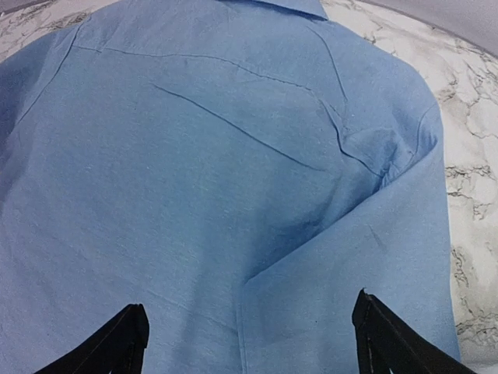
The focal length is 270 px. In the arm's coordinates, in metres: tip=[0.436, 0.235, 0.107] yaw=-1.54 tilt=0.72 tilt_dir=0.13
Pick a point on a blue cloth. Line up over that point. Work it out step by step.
Blue cloth: at (223, 164)
Where the gripper would land: (254, 290)
Gap right in the picture ≈ -0.023 m
Gap up in the picture ≈ 0.096 m
Picture right, in the arm's axes = (cos(yaw), sin(yaw)) = (cos(-1.54), sin(-1.54)) = (0.031, -1.000)
Picture up, in the arm's axes = (-sin(yaw), cos(yaw)) = (1.000, 0.031)
Move = gap right · picture right + gap up · picture up = -0.023 · (0.031, -1.000) + 0.096 · (1.000, 0.031) = (0.095, 0.026) m
Goal = tip + move = (0.436, 0.235) + (0.095, 0.026) = (0.531, 0.261) m
Distance to move = √(0.095² + 0.026²) = 0.098 m
Lined up already (within 0.02 m)? 0.098 ≥ 0.02, so no
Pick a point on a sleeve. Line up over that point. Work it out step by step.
Sleeve: at (387, 248)
Where the gripper would land: (254, 290)
Gap right in the picture ≈ 0.104 m
Gap up in the picture ≈ 0.025 m
Picture right, in the arm's axes = (cos(yaw), sin(yaw)) = (cos(-1.54), sin(-1.54)) = (0.031, -1.000)
Picture up, in the arm's axes = (-sin(yaw), cos(yaw)) = (1.000, 0.031)
Move = gap right · picture right + gap up · picture up = 0.104 · (0.031, -1.000) + 0.025 · (1.000, 0.031) = (0.028, -0.103) m
Goal = tip + move = (0.436, 0.235) + (0.028, -0.103) = (0.464, 0.132) m
Distance to move = √(0.028² + (-0.103)²) = 0.107 m
Lined up already (within 0.02 m)? 0.107 ≥ 0.02, so no
